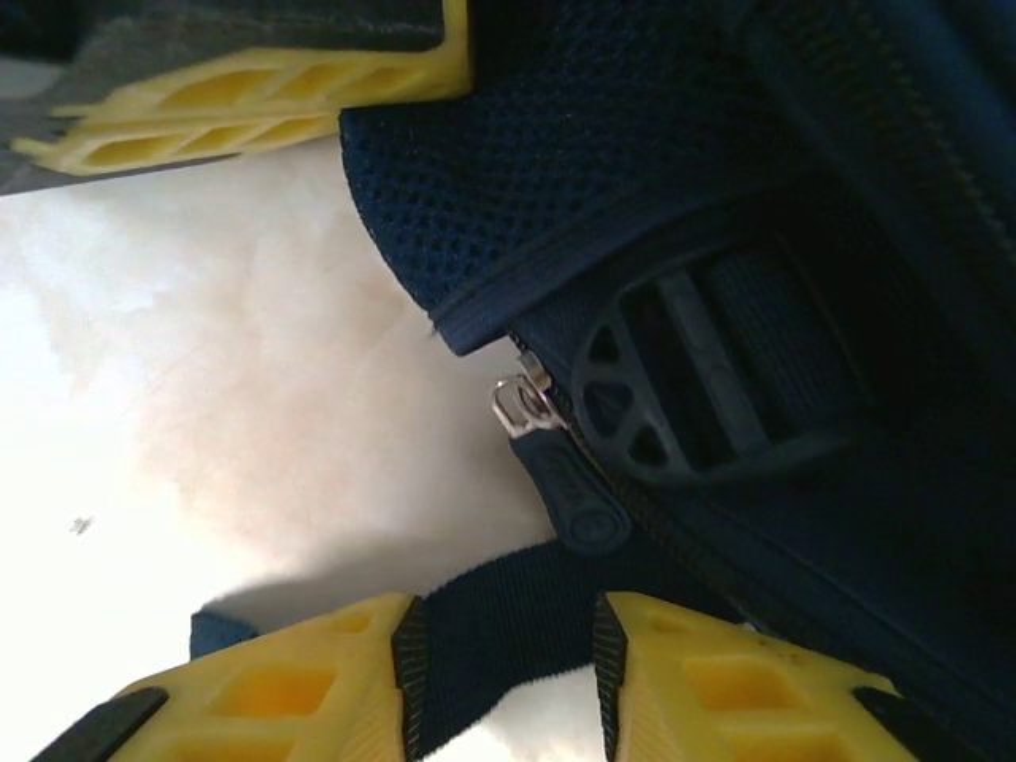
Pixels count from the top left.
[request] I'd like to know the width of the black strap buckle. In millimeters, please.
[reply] 35 millimeters
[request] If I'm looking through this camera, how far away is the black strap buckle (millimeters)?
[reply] 79 millimeters
